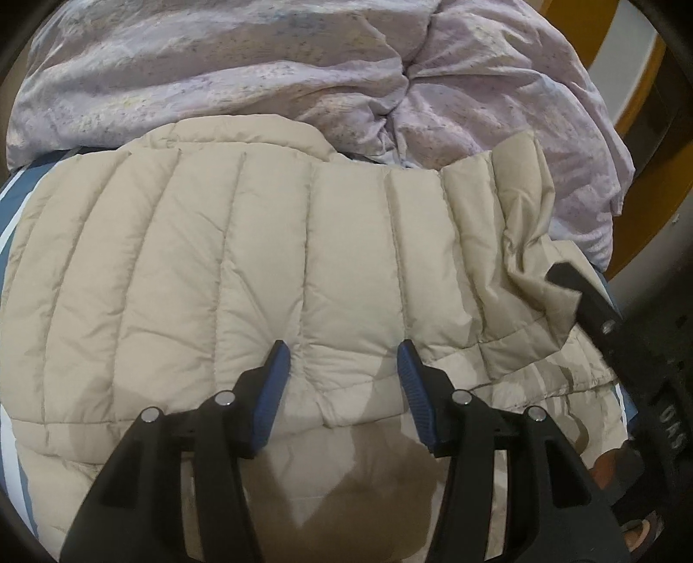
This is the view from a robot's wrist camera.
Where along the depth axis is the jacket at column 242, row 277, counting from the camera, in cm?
12.5
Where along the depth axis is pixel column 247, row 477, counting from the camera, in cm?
7.6
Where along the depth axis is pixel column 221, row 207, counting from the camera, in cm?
14.3
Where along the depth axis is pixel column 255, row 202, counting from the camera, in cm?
14.5
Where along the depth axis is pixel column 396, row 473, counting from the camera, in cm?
9.0
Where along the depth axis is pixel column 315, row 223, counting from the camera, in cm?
14.0
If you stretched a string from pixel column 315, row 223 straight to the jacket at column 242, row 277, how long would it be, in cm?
4.8
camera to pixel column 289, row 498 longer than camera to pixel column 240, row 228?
No
